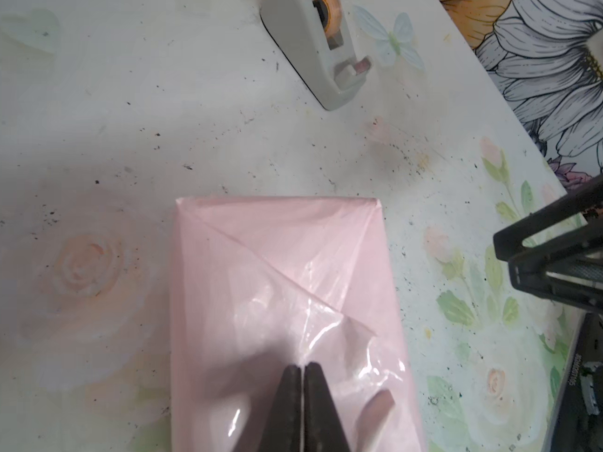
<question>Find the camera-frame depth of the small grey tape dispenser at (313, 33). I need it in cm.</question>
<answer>27.3 cm</answer>
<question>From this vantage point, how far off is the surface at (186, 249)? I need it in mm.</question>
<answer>98 mm</answer>
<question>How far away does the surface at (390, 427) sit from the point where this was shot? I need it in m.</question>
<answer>0.104 m</answer>
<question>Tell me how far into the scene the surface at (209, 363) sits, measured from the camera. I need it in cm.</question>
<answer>9.1 cm</answer>
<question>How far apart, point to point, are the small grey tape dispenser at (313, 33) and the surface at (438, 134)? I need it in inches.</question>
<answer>8.0 in</answer>
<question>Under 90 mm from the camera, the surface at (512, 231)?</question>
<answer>no</answer>
